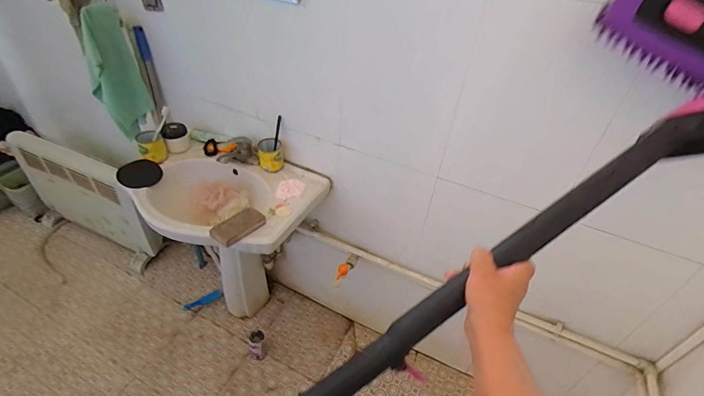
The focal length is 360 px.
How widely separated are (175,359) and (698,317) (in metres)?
1.766

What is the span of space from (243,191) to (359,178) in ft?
1.277

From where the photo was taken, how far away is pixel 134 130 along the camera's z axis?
138.1cm

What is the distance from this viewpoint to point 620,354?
3.432ft

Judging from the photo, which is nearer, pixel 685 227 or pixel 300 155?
pixel 685 227

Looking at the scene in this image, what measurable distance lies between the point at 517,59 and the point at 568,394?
1.131m

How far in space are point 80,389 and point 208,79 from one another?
131.5cm

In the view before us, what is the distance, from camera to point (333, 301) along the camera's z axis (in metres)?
1.752

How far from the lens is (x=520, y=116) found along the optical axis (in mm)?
928

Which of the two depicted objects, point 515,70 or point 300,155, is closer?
point 515,70

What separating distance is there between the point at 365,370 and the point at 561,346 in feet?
3.330

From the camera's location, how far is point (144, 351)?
1.550 meters

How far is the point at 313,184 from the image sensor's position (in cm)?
117.0

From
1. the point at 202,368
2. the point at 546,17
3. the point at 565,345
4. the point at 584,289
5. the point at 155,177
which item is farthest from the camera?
the point at 202,368

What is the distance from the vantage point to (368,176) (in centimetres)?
115.0

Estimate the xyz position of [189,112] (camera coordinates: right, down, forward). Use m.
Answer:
(-0.582, -0.309, 1.290)

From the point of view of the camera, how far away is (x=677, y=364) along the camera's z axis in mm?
938

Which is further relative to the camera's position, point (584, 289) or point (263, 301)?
point (263, 301)

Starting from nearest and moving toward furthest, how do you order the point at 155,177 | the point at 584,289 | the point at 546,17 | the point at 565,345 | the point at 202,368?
the point at 546,17, the point at 584,289, the point at 565,345, the point at 155,177, the point at 202,368

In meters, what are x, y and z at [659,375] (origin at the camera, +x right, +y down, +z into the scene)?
(0.836, 0.483, 0.978)

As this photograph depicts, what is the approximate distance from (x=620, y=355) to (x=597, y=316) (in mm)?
142

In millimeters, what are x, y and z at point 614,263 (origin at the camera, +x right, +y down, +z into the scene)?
(682, 170, 935)

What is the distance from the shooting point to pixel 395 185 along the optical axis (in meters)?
1.111
